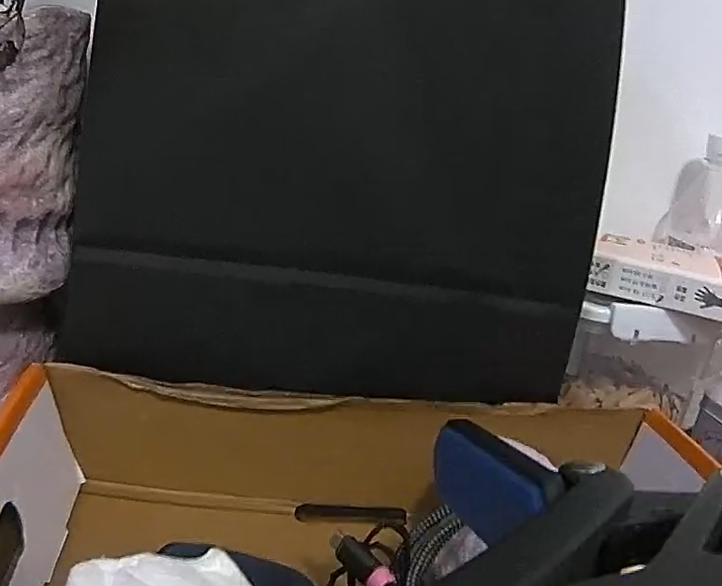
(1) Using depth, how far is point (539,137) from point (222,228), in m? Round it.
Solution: 0.16
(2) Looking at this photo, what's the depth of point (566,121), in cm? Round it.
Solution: 32
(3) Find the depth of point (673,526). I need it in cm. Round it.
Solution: 9
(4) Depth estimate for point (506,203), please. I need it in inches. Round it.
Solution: 13
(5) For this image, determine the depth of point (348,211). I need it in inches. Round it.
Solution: 13
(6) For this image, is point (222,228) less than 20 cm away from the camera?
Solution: No.
